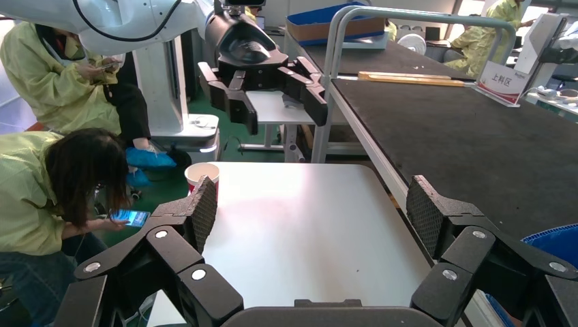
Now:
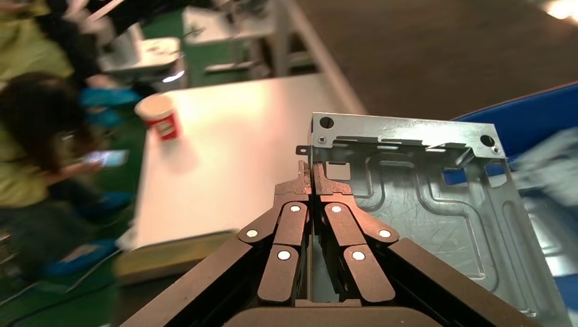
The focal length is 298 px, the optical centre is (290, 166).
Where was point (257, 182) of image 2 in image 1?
[293, 266]
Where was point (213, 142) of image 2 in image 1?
[250, 216]
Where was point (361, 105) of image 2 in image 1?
hidden
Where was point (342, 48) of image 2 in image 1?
[395, 143]
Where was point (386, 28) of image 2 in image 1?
[435, 131]
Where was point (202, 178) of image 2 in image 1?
[234, 252]
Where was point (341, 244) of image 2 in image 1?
on the gripper
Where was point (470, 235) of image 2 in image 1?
out of view
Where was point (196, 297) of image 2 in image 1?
on the gripper
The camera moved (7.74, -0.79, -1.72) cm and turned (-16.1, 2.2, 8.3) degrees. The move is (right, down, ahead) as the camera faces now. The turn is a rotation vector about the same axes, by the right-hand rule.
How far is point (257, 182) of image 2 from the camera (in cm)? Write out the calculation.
In image 1: (293, 266)
Lens distortion: small
With the camera's turn undone = (293, 266) rotated by (16.1, -2.2, -8.3) degrees = (289, 178)
Disparity in x = 289 - 257 = 32 px
Pixels from centre = 289 - 290 = -1 px
Depth = (focal length × move right - pixels from centre × move ahead) / disparity = (298 × 7.74 - (-1) × (-1.72)) / 32 = (2306.52 - 1.72) / 32 = 2304.8 / 32 = 72.0 cm
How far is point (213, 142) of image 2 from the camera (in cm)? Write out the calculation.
In image 1: (250, 216)
Lens distortion: small
With the camera's turn undone = (250, 216) rotated by (16.1, -2.2, -8.3) degrees = (240, 138)
Disparity in x = 240 - 213 = 27 px
Pixels from centre = 240 - 290 = -50 px
Depth = (focal length × move right - pixels from centre × move ahead) / disparity = (298 × 7.74 - (-50) × (-1.72)) / 27 = (2306.52 - 86) / 27 = 2220.52 / 27 = 82.2 cm
